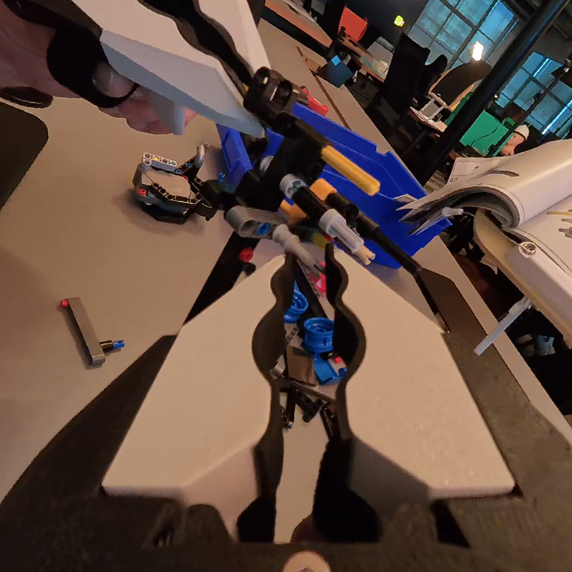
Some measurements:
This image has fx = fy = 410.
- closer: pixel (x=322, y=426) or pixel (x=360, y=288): pixel (x=360, y=288)
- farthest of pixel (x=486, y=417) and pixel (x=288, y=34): pixel (x=288, y=34)
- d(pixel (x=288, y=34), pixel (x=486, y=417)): 2.072 metres
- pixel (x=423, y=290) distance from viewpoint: 0.627 metres
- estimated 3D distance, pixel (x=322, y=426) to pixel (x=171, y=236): 0.228 metres
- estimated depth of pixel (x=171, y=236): 0.408 metres
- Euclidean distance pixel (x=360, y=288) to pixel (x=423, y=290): 0.554 metres
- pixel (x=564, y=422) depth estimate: 0.532 metres
